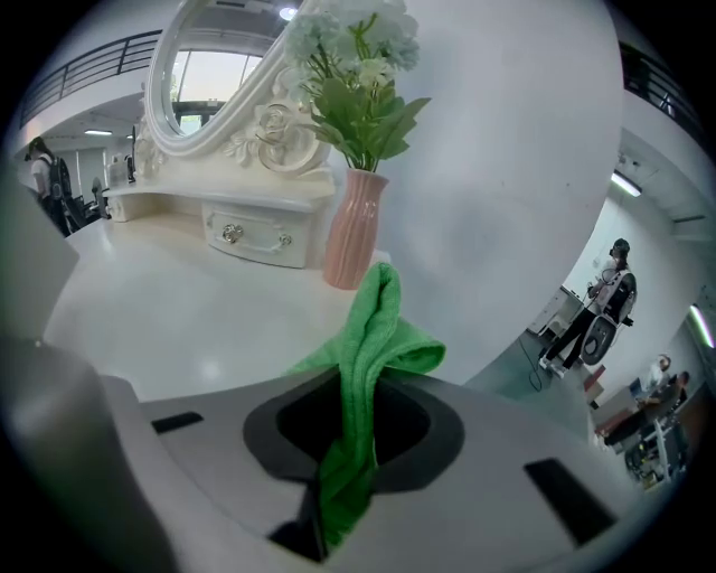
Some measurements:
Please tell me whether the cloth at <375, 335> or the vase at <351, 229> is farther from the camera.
The vase
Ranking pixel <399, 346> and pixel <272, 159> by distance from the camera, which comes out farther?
Pixel <272, 159>
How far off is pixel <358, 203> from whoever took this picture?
15.5 cm
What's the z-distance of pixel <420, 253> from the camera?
36.8 cm
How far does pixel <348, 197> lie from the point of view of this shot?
15.7 cm
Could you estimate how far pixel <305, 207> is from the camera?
16.3 cm
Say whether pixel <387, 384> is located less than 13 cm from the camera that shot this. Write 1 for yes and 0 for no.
1
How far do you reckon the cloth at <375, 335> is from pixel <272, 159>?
31.3 cm
